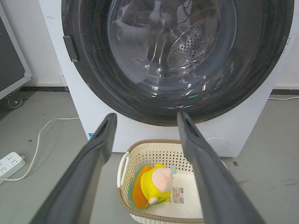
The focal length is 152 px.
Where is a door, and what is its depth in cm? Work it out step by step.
Location: (93, 68)
Edges: (74, 63), (276, 63)
Span in the image = 276 - 74 = 202 px
Actual span ~ 47.5 cm
Depth = focal length * actual span / span in the image = 152 * 47.5 / 202 = 35.7 cm
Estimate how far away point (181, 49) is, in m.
0.406
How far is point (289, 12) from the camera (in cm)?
26.8
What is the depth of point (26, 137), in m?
0.796
